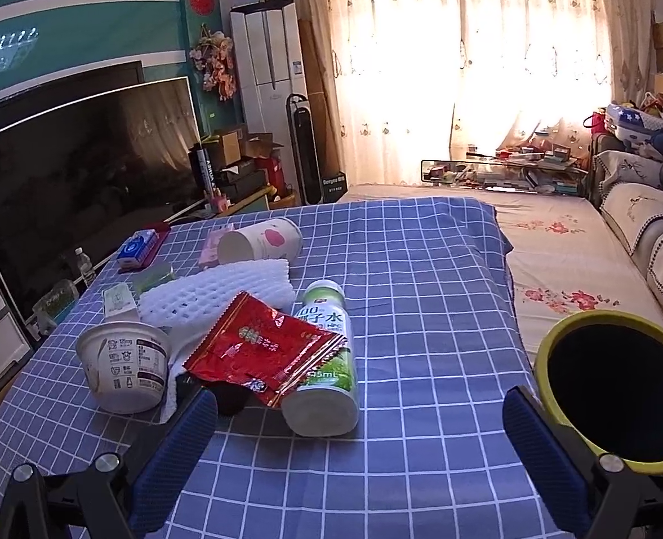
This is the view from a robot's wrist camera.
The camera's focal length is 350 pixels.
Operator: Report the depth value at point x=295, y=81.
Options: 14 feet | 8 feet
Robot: 8 feet
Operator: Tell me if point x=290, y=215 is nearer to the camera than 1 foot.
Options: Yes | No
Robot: No
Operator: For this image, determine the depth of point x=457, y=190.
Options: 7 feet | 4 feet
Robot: 7 feet
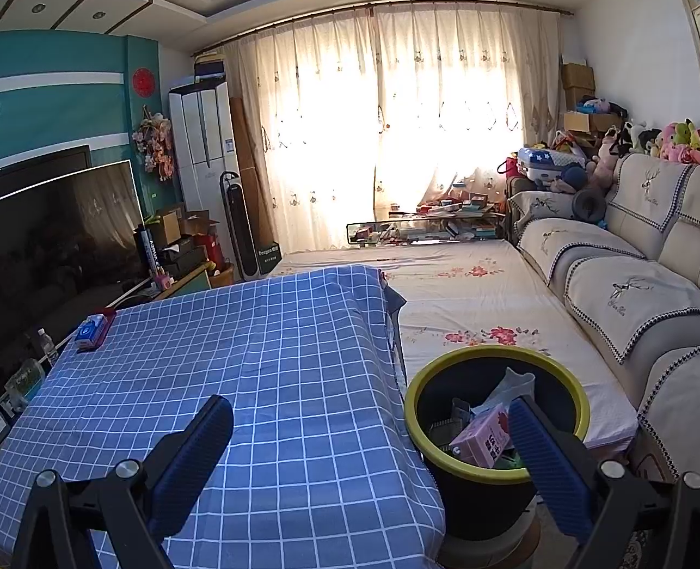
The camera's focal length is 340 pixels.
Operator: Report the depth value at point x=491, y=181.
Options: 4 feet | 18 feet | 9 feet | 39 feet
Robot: 9 feet
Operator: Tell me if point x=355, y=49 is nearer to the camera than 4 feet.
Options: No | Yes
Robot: No
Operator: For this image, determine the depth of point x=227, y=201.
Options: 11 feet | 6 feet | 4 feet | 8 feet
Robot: 8 feet
